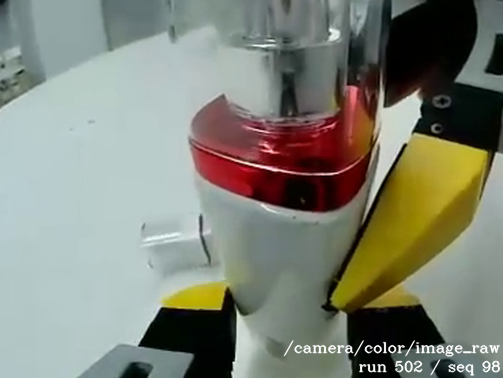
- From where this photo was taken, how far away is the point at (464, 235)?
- Approximately 6.7 inches.
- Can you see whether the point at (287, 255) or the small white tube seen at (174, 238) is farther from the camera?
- Farther: the small white tube seen at (174, 238)
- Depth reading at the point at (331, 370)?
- 4.9 inches, roughly.
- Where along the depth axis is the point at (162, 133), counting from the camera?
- Maybe 13.0 inches.
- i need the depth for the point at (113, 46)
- Estimated at 106.8 inches.
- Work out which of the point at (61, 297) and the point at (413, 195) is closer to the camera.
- Pretty sure it's the point at (413, 195).
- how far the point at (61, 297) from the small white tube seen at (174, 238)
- Looks like 4.1 inches.
